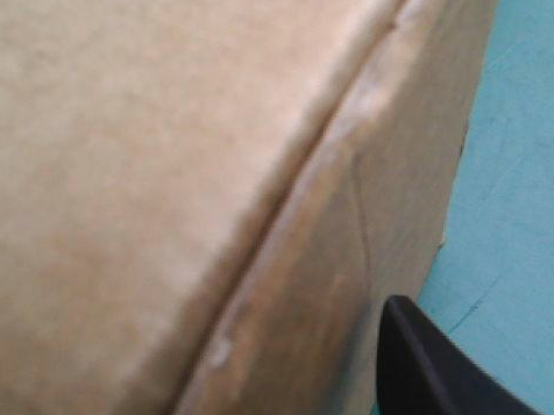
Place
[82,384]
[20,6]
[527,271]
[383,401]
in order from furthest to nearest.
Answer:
[527,271], [383,401], [20,6], [82,384]

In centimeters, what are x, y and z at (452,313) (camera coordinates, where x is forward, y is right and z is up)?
(22.1, 6.7, -4.1)

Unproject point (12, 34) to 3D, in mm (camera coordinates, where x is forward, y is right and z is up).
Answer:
(70, -32, 21)

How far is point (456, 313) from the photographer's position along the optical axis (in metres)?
0.221

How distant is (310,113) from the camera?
0.196ft

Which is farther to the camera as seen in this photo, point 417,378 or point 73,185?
point 417,378

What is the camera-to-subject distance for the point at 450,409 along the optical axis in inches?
3.09

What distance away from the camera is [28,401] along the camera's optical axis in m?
0.049

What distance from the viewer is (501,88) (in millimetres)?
251

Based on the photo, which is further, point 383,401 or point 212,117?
point 383,401

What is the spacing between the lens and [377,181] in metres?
0.080

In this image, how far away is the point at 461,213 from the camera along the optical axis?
234 mm

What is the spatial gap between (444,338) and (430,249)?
9.9 centimetres

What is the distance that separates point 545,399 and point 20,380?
0.661ft

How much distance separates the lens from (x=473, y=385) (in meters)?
0.085

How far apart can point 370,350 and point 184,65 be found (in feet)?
0.351

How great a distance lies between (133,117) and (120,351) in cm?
2.5

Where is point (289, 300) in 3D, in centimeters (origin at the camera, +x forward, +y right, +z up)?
(6.3, 0.1, -1.0)

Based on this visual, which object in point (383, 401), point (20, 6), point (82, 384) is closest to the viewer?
point (82, 384)

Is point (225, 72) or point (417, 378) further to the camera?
point (417, 378)

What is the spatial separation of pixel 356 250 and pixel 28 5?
55 millimetres

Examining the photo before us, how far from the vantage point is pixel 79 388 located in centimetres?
4.9

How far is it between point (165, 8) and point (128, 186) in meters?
0.025
